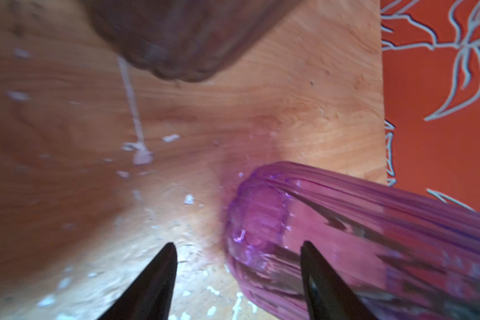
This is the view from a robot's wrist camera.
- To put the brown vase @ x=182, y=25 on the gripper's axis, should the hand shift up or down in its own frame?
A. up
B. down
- A
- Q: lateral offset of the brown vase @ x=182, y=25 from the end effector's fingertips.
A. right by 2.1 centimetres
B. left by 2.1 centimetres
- B
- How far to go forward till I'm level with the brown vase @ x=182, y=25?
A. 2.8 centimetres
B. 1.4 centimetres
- A
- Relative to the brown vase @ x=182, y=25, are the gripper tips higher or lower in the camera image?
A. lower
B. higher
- A
